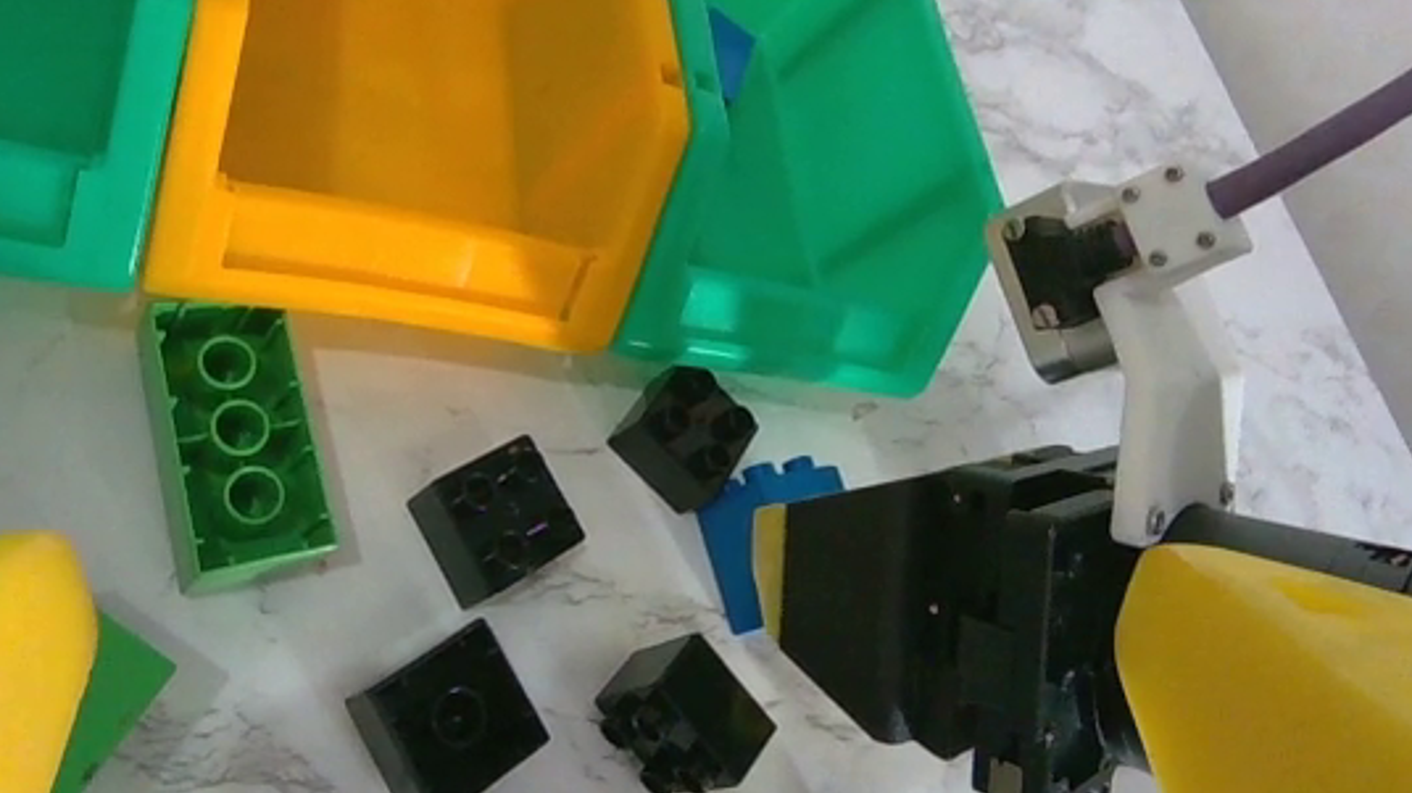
Q: Suppose the green lego at [248, 515] got nudged directly away from the blue lego at [723, 541]. Would it move to the right or left in the image?
A: left
Q: If the green lego at [248, 515] were exchanged with the blue lego at [723, 541], would the green lego at [248, 515] have to travel rightward in the camera's view?
A: yes
